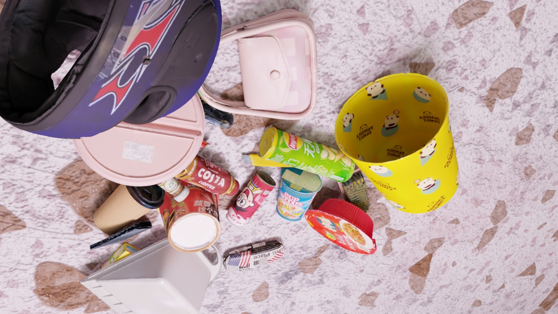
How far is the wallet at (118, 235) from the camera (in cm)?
83.8
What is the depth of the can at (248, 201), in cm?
92.0
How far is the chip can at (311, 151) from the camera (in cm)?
88.4
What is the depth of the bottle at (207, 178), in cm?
82.9
